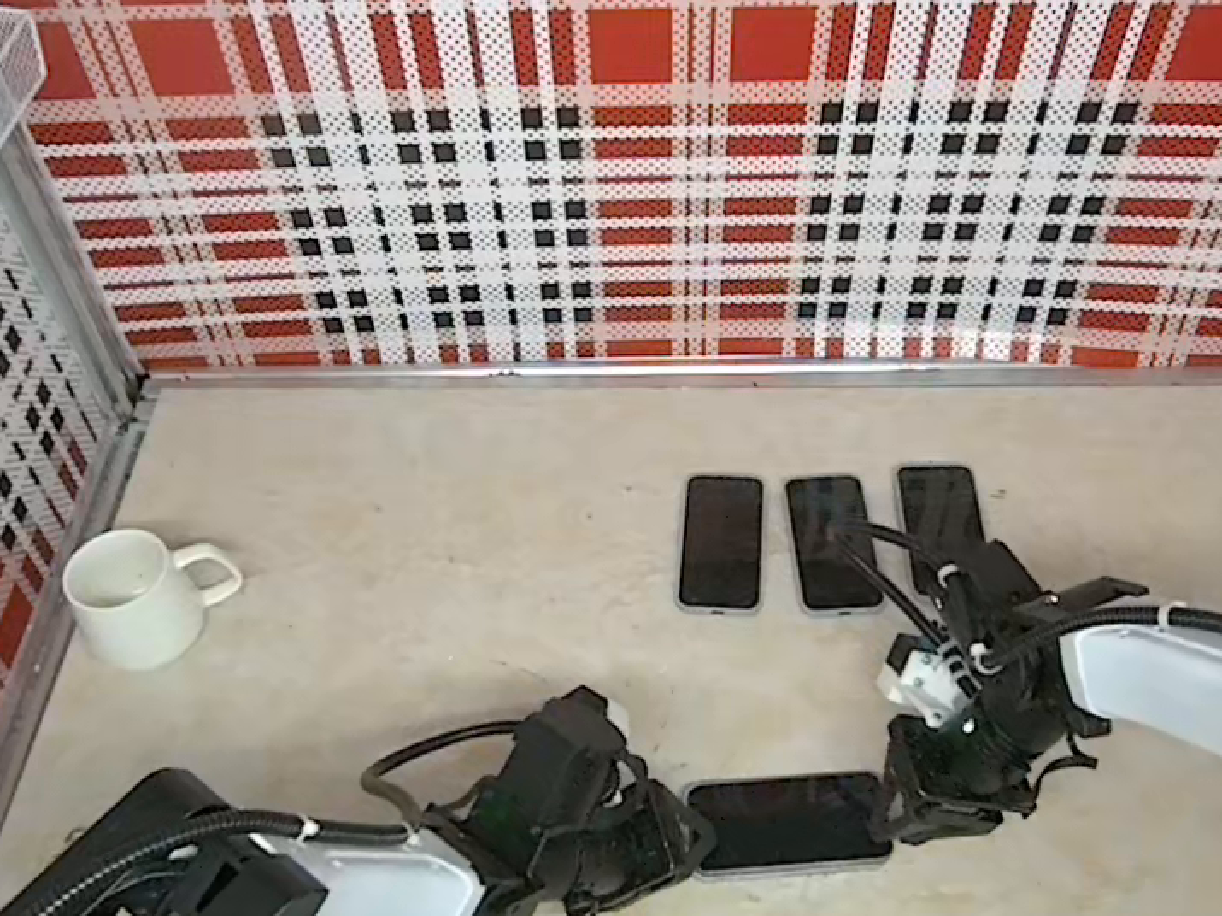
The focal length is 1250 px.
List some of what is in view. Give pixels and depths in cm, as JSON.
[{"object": "white ceramic mug", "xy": [135, 600], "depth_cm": 97.4}]
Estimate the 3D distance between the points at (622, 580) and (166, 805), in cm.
59.9
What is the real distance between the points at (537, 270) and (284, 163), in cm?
24.7
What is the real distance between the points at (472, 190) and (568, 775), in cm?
59.8
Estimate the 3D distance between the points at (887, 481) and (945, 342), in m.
0.203
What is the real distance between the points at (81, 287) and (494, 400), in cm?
39.2
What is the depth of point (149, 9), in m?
0.972
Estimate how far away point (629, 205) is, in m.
1.142
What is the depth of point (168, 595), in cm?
98.9
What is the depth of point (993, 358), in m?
1.275
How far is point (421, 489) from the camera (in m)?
1.170
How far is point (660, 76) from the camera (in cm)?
103.1
